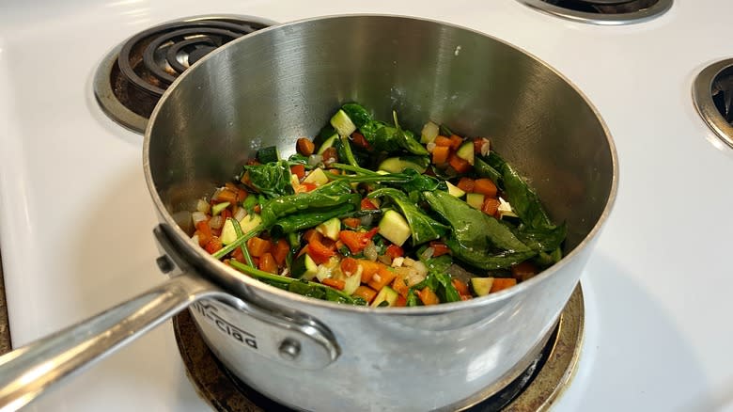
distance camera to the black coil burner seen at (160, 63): 20.0 inches
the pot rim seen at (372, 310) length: 6.7 inches
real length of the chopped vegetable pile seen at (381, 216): 7.8 inches
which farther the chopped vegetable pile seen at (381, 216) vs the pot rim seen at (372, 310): the chopped vegetable pile
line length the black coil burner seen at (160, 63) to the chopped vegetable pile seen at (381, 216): 6.7 inches
